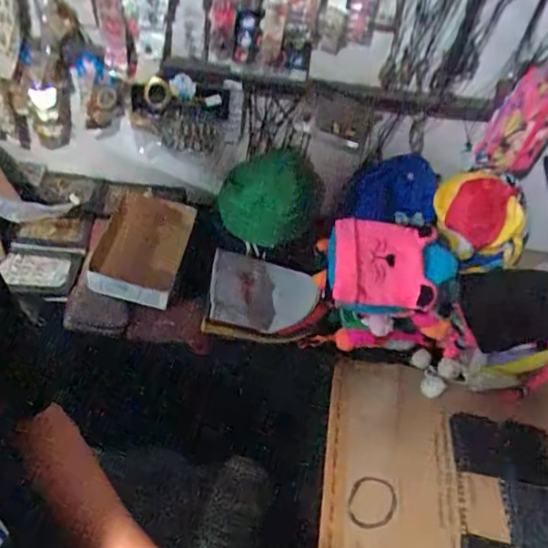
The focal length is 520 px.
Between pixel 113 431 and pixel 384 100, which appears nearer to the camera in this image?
pixel 113 431

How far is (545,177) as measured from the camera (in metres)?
1.191

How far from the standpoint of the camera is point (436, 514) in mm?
879

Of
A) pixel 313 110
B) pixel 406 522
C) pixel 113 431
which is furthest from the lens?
pixel 313 110

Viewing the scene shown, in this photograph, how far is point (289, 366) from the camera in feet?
3.405

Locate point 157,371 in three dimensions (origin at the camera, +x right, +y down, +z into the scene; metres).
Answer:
(-0.226, 0.191, 1.021)

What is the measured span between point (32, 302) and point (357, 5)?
2.711 feet

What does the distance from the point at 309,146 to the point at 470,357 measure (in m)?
0.561

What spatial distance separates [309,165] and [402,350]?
46.5cm

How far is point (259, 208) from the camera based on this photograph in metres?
1.205

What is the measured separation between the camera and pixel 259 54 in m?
1.018

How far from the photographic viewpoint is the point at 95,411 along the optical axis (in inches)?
39.48

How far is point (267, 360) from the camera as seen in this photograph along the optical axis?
1036 millimetres

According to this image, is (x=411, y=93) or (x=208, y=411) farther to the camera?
(x=411, y=93)

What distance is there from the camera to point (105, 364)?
102.1cm

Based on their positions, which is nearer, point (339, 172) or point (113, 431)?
point (113, 431)

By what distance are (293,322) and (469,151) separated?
538 millimetres

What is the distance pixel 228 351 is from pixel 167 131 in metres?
0.480

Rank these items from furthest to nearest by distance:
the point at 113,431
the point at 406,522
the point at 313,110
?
the point at 313,110 > the point at 113,431 > the point at 406,522

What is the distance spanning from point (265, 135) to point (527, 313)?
0.650 meters

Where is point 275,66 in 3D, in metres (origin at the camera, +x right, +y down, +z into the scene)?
(0.003, -0.423, 1.070)

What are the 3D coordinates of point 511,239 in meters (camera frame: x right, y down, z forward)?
(0.508, -0.073, 1.123)

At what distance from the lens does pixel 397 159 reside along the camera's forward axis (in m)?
1.197
